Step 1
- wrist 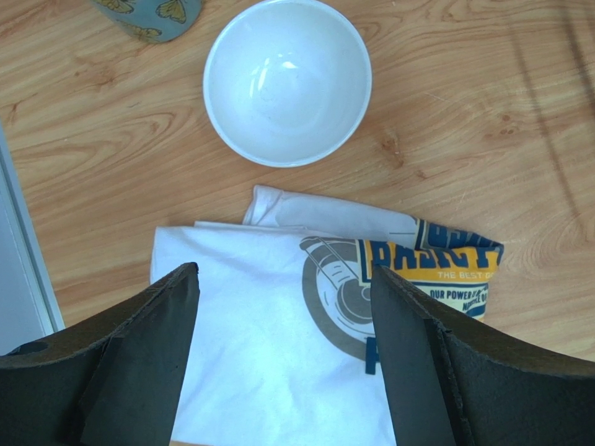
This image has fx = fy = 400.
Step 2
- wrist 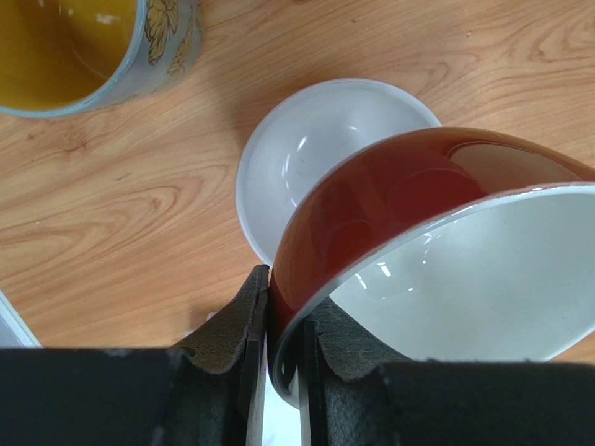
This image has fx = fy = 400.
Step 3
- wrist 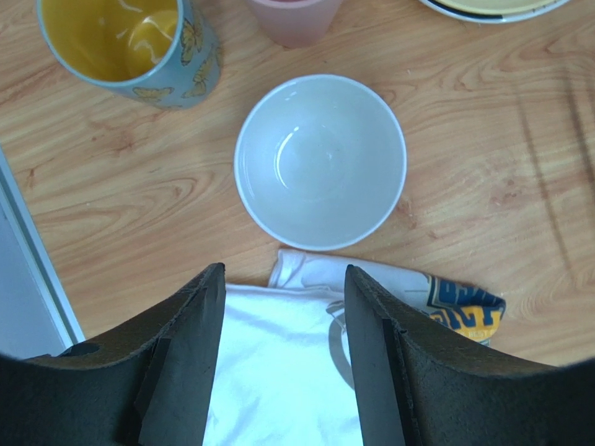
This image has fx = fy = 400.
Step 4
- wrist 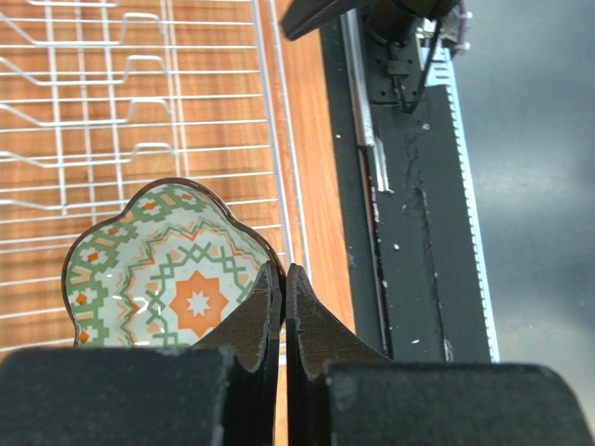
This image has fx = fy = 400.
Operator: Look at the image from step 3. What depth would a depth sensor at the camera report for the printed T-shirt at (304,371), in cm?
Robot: Depth: 34.3 cm.
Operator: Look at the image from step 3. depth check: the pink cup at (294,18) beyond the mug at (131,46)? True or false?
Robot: False
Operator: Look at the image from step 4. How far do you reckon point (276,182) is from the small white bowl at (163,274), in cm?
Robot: Around 26.5 cm, point to point.
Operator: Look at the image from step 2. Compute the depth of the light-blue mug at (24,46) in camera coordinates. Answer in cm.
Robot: I'd say 17.6 cm.
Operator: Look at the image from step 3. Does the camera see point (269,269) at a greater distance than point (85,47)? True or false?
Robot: True
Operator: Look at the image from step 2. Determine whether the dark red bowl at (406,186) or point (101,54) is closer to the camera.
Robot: The dark red bowl at (406,186).
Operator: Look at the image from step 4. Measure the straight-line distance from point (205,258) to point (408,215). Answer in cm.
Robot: approx 33.9 cm
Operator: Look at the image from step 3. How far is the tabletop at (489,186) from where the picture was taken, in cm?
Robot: Depth: 34.8 cm.
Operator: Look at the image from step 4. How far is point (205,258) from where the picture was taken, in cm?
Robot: I'd estimate 16.8 cm.
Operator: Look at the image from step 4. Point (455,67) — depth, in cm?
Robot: I'd say 50.6 cm.
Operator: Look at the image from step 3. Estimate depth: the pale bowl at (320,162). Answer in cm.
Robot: The camera is 32.8 cm from the pale bowl at (320,162).
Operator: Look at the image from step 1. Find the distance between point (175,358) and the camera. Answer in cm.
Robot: Approximately 11.6 cm.
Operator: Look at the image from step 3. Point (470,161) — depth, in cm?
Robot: About 34.5 cm from the camera.
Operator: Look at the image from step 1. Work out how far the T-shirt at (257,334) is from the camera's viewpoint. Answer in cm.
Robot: Around 31.0 cm.
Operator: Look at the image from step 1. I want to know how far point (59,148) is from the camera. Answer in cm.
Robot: 35.4 cm.
